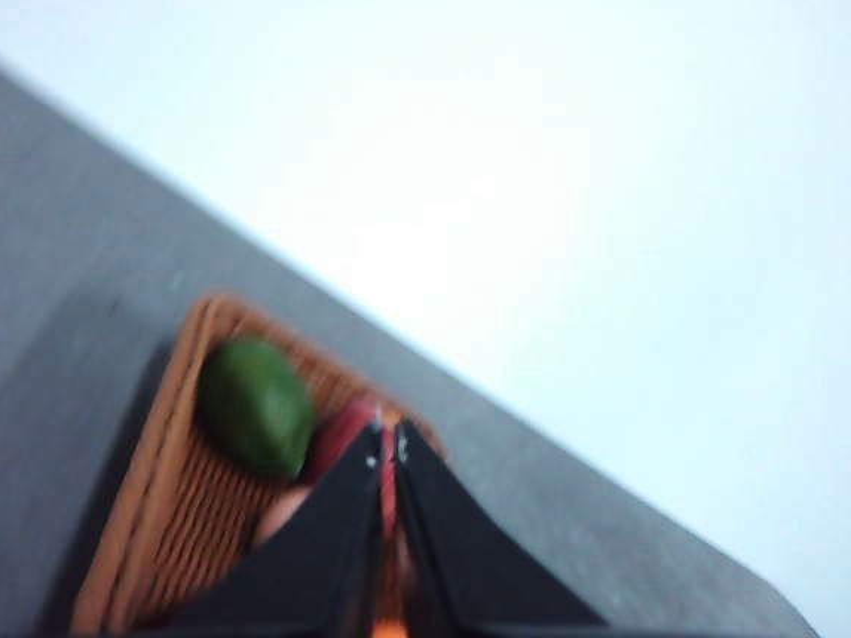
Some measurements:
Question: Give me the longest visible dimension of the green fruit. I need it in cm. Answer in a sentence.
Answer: I'd say 8.3 centimeters.

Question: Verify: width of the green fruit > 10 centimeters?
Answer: No

